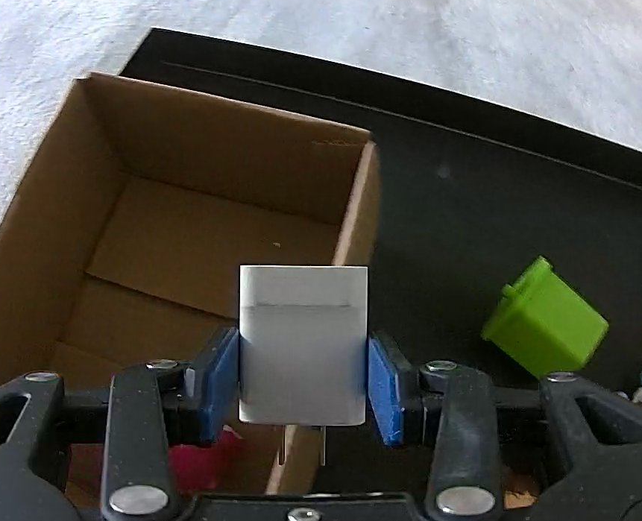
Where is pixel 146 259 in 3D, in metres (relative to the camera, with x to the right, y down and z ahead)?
(-0.097, 0.001, 0.300)

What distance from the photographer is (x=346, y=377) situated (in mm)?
128

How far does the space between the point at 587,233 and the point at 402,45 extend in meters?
0.193

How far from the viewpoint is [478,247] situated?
30.9 centimetres

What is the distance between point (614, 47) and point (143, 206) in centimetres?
37.7

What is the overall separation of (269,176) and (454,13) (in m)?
0.238

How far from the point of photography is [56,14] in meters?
0.413

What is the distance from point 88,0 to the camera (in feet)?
1.378

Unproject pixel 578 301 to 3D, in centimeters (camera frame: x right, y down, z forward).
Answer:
(12.5, 2.2, 25.0)

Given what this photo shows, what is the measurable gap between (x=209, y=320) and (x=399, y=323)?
10.1 cm

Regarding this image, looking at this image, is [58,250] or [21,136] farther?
[21,136]

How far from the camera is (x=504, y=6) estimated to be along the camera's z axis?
1.331 ft

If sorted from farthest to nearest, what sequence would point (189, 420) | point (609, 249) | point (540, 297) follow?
1. point (609, 249)
2. point (540, 297)
3. point (189, 420)

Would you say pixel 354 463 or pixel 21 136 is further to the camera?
pixel 21 136

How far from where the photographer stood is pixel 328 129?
0.757ft

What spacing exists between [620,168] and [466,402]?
292 millimetres

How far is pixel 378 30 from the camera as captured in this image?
0.394 m

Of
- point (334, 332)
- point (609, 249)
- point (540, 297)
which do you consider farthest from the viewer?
point (609, 249)

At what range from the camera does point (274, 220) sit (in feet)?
1.007

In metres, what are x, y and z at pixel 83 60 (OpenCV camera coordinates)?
(-0.184, -0.152, 0.383)

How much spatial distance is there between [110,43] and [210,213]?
0.194 metres

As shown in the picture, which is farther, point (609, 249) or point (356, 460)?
point (609, 249)

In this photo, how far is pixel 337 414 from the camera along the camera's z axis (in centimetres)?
12.7
